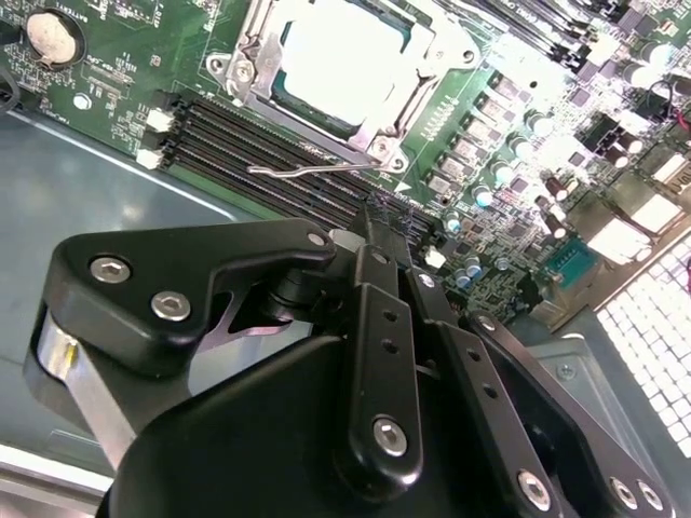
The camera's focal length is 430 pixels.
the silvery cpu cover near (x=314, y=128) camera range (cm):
20.0
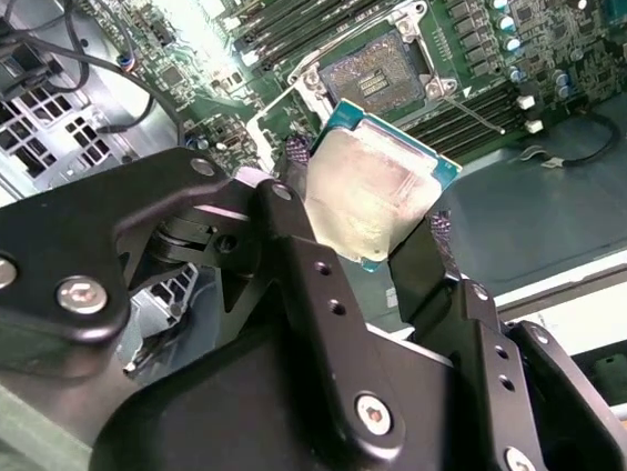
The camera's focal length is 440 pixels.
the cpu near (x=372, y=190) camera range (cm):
13.9
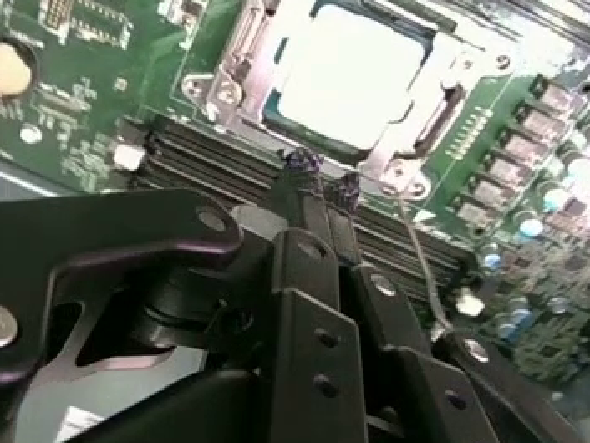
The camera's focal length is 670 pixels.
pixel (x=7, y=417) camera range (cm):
7.0
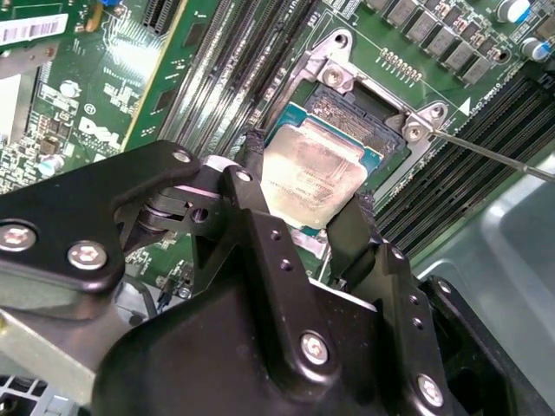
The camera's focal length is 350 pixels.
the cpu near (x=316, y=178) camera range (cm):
14.2
